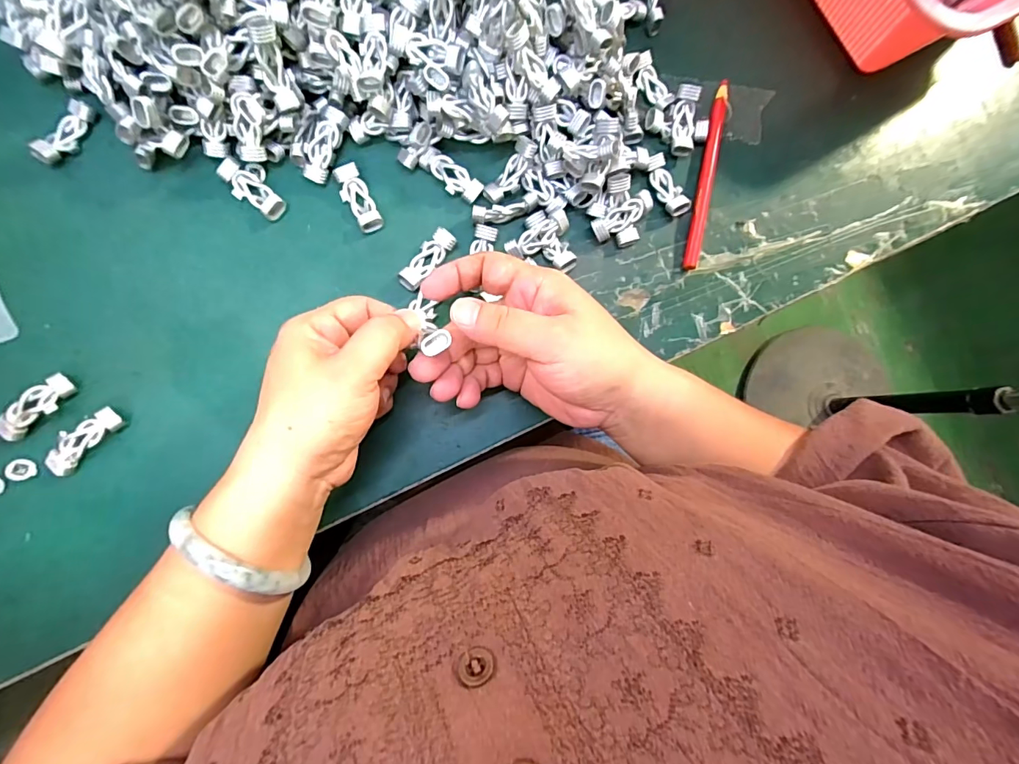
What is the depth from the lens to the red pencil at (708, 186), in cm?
32.3
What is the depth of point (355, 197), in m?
0.30
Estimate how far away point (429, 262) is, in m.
0.30
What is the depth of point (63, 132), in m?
0.28
